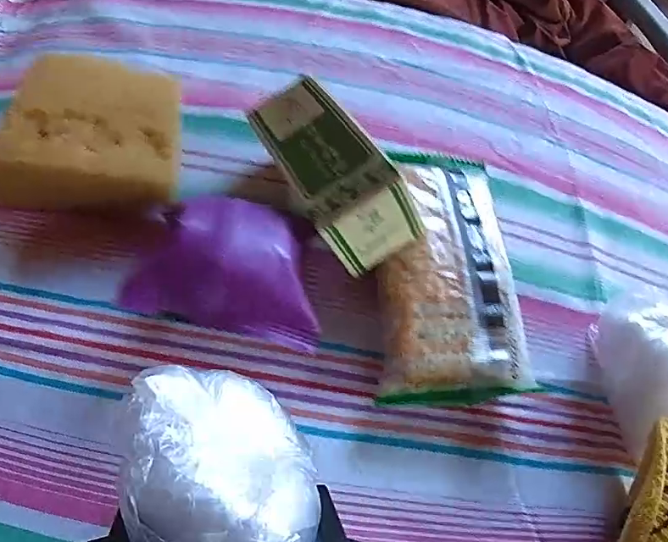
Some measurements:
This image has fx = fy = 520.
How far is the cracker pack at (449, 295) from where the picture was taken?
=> About 16.6 cm from the camera.
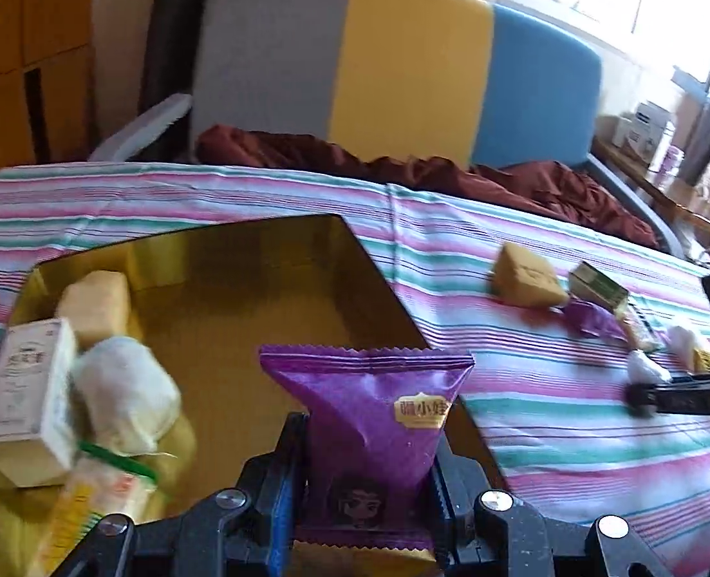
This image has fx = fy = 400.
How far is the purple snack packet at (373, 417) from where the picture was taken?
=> About 8.5 cm from the camera.
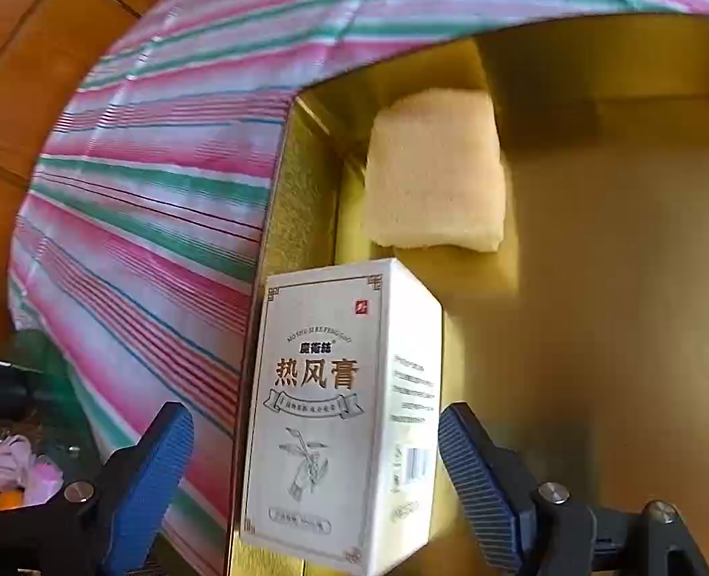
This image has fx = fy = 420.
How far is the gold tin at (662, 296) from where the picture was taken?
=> About 12.6 cm from the camera.
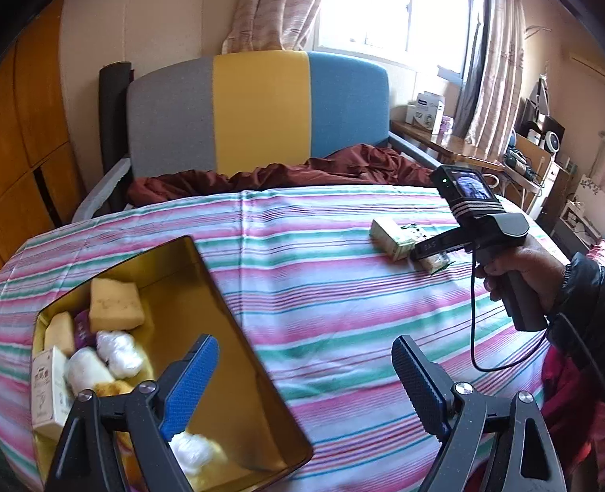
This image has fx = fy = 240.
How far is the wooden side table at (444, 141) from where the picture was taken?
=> About 104.0 cm from the camera.
